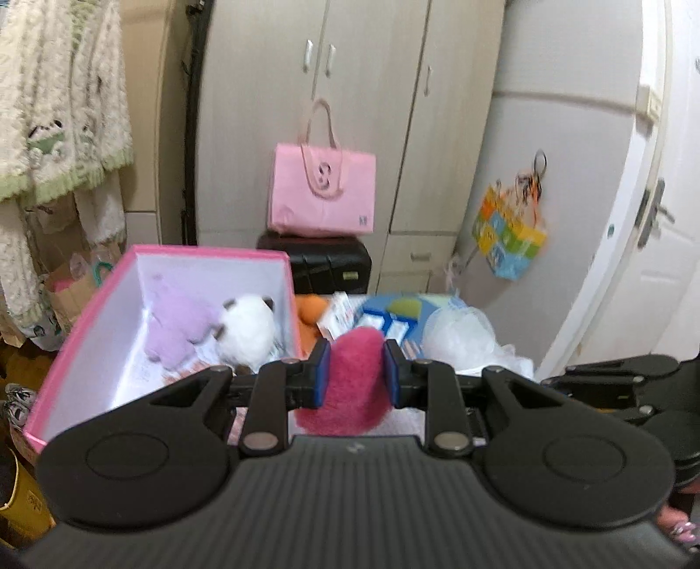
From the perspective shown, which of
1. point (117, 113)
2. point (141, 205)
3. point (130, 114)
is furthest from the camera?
point (141, 205)

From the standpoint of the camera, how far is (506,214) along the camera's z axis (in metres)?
0.976

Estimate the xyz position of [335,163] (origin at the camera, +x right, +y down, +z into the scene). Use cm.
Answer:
(-5.6, -33.3, 98.4)

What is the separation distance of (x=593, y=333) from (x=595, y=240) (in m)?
0.338

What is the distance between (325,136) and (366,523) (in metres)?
1.088

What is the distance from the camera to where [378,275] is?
1370 mm

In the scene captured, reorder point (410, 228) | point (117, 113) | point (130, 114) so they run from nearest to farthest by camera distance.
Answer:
point (117, 113) → point (130, 114) → point (410, 228)

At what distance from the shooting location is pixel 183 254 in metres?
0.371

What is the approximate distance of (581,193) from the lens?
0.778 metres

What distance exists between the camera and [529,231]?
90.0cm

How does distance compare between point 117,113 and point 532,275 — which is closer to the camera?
point 117,113

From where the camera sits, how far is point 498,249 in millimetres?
1006

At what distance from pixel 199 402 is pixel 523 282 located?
3.744ft

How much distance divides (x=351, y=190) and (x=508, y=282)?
0.658 m

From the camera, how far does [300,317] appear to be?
46.3 centimetres

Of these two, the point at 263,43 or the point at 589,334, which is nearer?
the point at 263,43

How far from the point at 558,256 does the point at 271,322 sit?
2.943 ft

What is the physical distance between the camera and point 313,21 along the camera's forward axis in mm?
799

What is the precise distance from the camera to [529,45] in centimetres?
89.3

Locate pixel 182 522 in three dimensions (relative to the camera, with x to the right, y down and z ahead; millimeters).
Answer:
(-27, 40, 34)

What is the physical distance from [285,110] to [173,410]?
1030 mm

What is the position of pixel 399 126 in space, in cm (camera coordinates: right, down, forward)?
(16.3, -51.1, 107.4)

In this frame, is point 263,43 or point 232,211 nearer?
point 263,43
